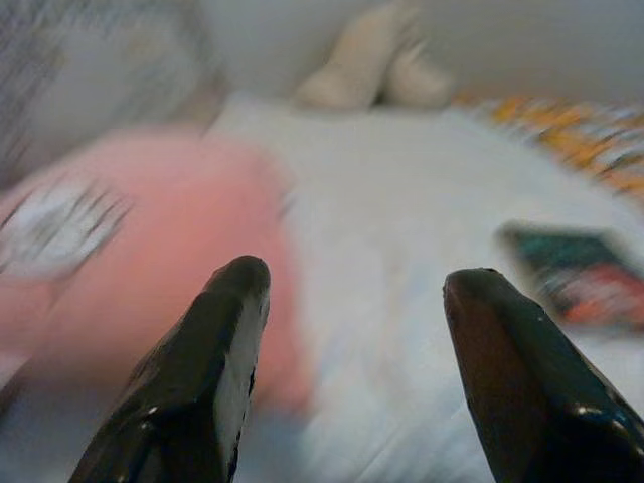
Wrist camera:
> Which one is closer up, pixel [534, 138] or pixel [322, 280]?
Pixel [322, 280].
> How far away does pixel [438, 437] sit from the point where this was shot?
12 inches.
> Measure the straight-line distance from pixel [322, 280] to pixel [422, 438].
8 inches.
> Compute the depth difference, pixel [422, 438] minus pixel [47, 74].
-6 inches.
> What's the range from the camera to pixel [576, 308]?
16 inches.
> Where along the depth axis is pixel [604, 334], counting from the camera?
15 inches.
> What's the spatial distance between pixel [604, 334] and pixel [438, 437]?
8 inches.
